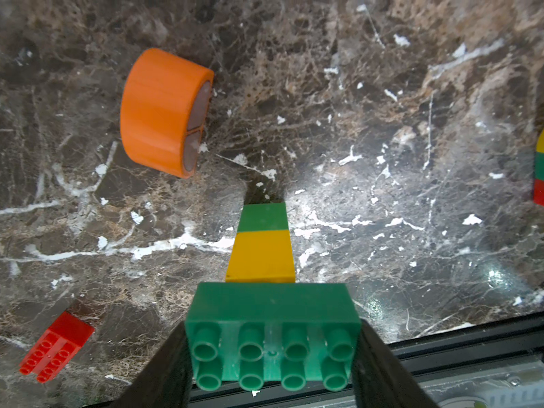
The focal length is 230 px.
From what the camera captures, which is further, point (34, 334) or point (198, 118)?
point (34, 334)

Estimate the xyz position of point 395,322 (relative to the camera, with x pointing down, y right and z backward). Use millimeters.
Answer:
(106, 117, -217)

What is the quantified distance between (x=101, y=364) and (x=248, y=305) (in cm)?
26.2

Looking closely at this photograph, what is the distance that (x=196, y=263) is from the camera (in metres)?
0.190

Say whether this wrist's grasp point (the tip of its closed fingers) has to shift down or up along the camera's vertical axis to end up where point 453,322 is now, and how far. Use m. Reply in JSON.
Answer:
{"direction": "down", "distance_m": 0.055}

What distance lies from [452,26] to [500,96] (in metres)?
0.053

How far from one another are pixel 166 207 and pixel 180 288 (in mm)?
73

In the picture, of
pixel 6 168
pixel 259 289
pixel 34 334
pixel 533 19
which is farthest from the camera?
pixel 34 334

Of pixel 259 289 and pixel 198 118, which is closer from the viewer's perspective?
pixel 259 289

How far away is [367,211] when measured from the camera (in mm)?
173

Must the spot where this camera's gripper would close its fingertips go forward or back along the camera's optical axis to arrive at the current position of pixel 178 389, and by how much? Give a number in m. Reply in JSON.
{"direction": "back", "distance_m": 0.018}

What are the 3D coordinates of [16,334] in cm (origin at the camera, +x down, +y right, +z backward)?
(12.1, -25.3, -22.2)

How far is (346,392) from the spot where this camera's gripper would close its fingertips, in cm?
22.9

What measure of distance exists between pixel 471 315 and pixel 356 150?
0.195 m

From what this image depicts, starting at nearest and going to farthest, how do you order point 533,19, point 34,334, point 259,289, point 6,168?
point 259,289
point 533,19
point 6,168
point 34,334

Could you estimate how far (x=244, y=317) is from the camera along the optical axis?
80mm

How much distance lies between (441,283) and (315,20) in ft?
0.706

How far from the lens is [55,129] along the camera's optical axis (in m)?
0.150

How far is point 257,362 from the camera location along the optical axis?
0.081 metres

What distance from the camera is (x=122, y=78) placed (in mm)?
139

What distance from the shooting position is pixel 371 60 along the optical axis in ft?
0.448

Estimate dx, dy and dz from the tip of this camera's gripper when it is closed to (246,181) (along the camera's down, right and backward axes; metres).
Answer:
(-0.066, -0.017, -0.069)

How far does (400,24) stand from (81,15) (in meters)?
0.180

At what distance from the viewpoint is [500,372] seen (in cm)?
23.7

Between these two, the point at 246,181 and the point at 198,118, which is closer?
the point at 198,118

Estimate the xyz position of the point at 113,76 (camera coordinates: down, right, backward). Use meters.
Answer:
(-0.073, -0.097, -0.139)

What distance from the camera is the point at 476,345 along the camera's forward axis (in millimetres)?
226
